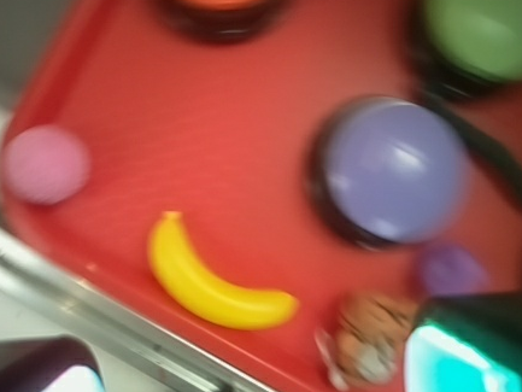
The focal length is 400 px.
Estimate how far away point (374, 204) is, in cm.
22.9
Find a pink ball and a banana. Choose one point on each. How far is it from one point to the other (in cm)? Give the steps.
Pink ball: pixel (45, 165), depth ≈ 21.0 cm
Banana: pixel (227, 304), depth ≈ 22.6 cm
Difference in the image plane ≈ 12.4 cm
Depth difference = 22.6 − 21.0 = 1.6 cm
Distance = √(difference in the image plane² + depth difference²) = √(12.4² + 1.6²) = 12.5 cm
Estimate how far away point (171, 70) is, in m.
0.244
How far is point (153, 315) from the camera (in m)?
0.232
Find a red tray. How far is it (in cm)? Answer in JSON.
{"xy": [195, 128], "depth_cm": 24.5}
